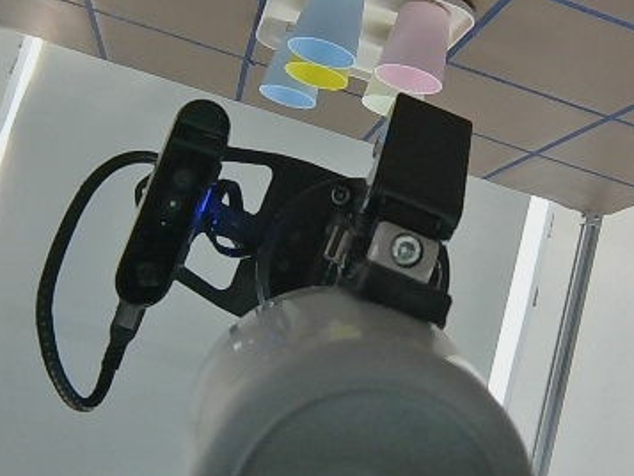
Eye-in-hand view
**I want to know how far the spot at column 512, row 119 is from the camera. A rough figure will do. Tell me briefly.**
1.18 metres, roughly.

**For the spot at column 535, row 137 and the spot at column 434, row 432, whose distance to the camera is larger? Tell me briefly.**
Farther: the spot at column 535, row 137

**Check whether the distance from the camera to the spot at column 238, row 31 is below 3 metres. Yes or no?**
Yes

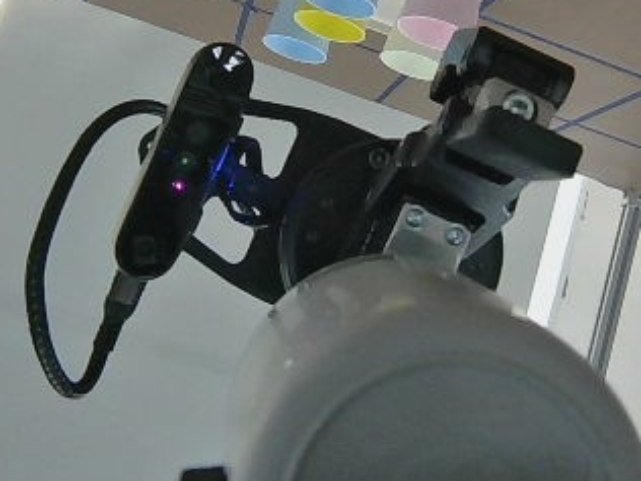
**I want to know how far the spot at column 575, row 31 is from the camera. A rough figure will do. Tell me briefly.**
0.99 metres, roughly.

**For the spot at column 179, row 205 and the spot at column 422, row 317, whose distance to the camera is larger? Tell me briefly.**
Farther: the spot at column 179, row 205

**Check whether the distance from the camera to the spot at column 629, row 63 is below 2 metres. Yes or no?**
Yes

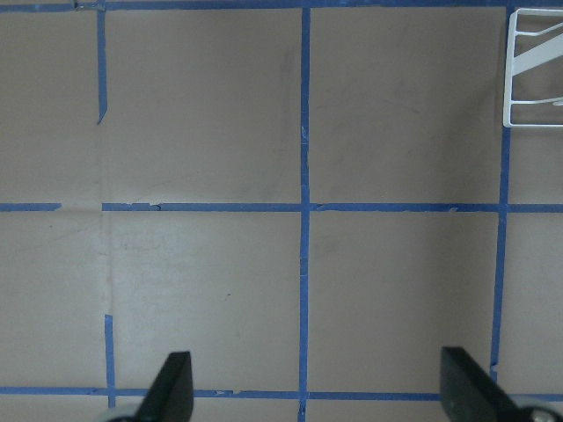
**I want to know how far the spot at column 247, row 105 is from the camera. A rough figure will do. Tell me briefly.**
0.49 metres, roughly.

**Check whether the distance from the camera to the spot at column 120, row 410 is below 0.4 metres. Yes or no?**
No

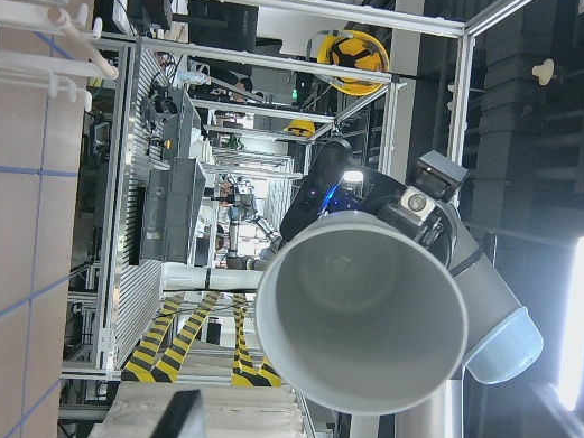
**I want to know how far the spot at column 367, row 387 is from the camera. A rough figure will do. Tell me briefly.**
0.30 metres, roughly.

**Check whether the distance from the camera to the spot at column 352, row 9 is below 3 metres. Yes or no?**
Yes

